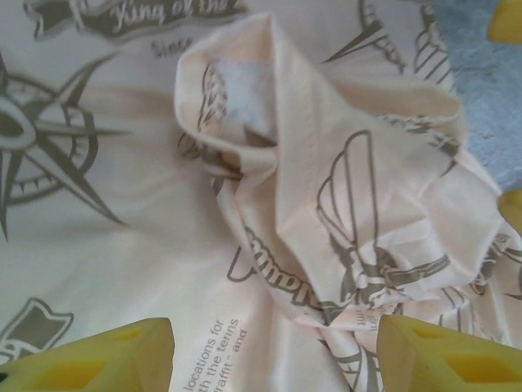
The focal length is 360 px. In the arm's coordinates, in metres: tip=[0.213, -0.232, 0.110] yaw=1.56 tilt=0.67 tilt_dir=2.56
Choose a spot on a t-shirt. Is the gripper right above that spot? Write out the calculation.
T-shirt: at (89, 219)
Going straight down, the gripper lands at: (206, 293)
Offset right in the picture ≈ -0.050 m
Offset up in the picture ≈ 0.032 m
Picture right, in the arm's axes = (cos(yaw), sin(yaw)) = (cos(1.56), sin(1.56)) = (0.011, 1.000)
Picture up, in the arm's axes = (-sin(yaw), cos(yaw)) = (-1.000, 0.011)
Move = offset right * picture right + offset up * picture up = -0.050 * (0.011, 1.000) + 0.032 * (-1.000, 0.011) = (-0.033, -0.050) m
Goal = tip + move = (0.213, -0.232) + (-0.033, -0.050) = (0.180, -0.282) m
Distance to move = sqrt((-0.033)^2 + (-0.050)^2) = 0.060 m
Lined up (within 0.02 m)? 0.060 >= 0.02, so no
